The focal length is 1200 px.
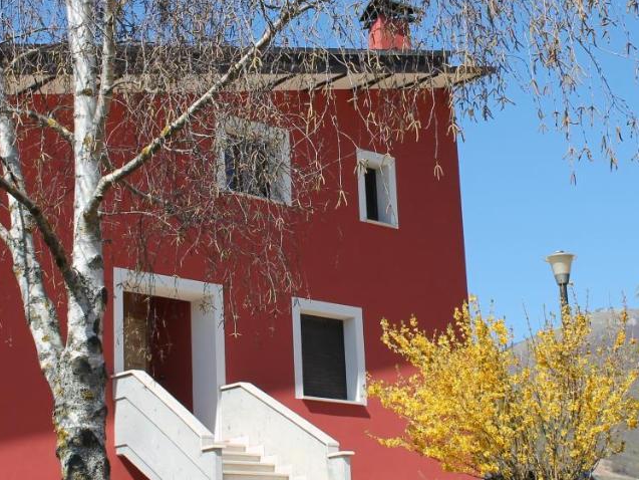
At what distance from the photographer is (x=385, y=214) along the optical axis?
61.7ft

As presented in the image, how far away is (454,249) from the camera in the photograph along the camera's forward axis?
1968 cm

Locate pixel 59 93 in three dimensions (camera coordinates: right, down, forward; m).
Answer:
(-1.83, -1.03, 8.37)

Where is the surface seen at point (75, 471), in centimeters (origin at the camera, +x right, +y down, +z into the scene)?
(-144, 136, 711)

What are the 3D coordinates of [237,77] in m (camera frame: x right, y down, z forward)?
(-0.48, -0.95, 7.00)

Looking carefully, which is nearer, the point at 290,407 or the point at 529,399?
the point at 529,399

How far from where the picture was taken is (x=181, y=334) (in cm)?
1666

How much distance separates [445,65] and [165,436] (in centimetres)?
835

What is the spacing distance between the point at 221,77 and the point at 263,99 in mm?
282

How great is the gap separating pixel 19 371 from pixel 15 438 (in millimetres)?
767

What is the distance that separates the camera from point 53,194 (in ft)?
28.4

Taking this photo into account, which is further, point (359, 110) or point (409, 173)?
point (409, 173)

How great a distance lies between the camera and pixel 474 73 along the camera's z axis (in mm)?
6671

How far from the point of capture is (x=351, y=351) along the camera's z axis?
58.2 ft

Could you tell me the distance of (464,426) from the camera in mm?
12661

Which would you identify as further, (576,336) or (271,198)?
(576,336)

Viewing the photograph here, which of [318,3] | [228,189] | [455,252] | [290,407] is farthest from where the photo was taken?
[455,252]

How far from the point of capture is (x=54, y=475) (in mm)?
13773

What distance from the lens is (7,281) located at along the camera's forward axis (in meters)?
14.0

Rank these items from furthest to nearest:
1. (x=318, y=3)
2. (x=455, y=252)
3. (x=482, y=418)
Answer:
(x=455, y=252)
(x=482, y=418)
(x=318, y=3)

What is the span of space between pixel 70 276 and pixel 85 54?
1.38 m

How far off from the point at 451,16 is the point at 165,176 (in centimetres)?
245

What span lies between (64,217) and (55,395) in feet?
10.6
